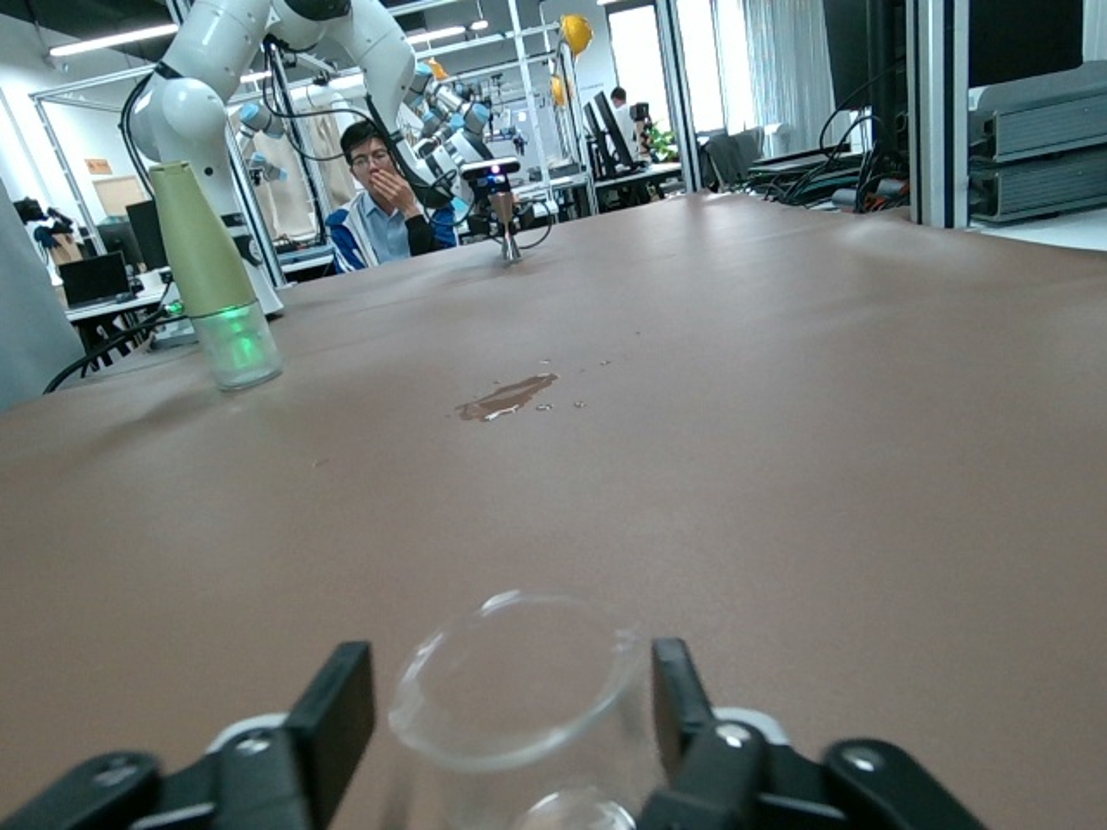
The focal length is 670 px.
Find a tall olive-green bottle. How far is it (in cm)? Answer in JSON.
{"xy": [204, 263], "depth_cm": 67.5}
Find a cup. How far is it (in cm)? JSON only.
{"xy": [524, 699], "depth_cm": 21.1}
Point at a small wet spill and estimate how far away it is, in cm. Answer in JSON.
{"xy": [509, 398], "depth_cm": 49.9}
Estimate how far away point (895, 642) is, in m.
0.200
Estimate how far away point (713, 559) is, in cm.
25.9
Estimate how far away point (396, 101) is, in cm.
121.2
